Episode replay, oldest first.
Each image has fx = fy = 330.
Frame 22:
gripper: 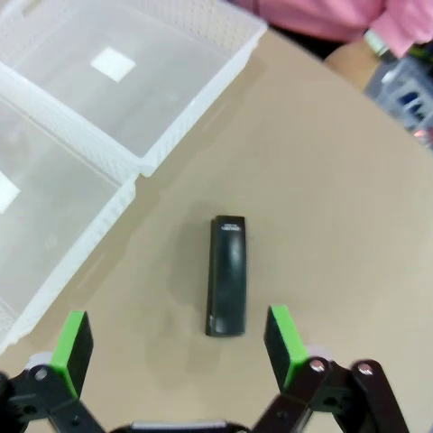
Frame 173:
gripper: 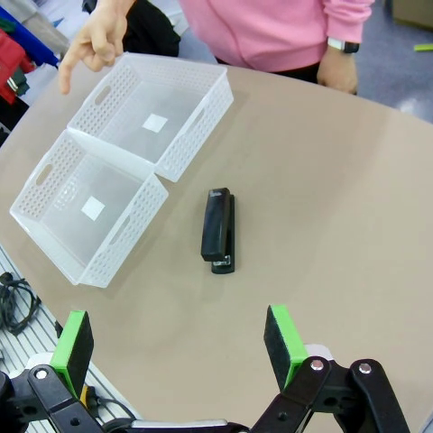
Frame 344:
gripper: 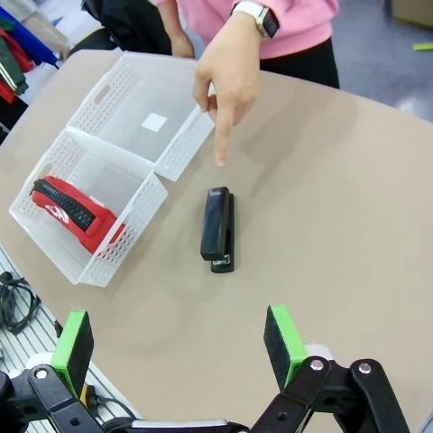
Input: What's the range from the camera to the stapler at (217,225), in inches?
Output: 16.8
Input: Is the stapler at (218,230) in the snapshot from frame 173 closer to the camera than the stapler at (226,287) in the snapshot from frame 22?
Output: No.
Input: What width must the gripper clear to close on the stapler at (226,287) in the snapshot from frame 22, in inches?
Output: 1.3
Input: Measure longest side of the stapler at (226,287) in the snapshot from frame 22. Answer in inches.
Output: 4.4
